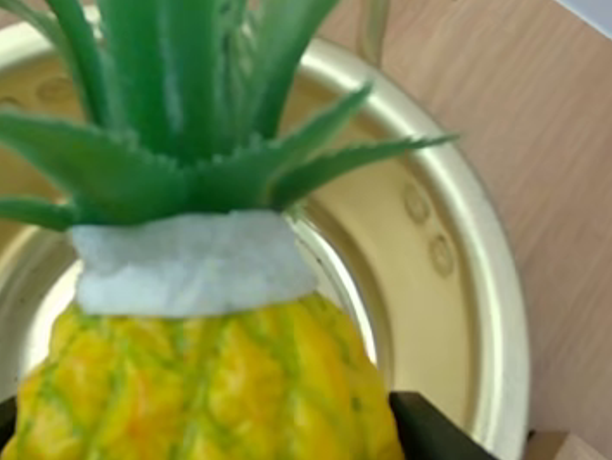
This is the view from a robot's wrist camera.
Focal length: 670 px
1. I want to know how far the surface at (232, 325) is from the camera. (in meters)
0.085 m from the camera.
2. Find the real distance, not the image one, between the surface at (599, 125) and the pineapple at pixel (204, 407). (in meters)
Around 0.222 m.
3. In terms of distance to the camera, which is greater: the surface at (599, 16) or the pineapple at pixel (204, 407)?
That's the surface at (599, 16).
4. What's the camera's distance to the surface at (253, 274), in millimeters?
I'd estimate 89 mm.
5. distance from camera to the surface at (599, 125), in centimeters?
It's 25.3 cm away.
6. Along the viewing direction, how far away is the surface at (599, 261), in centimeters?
Roughly 23.7 cm from the viewpoint.
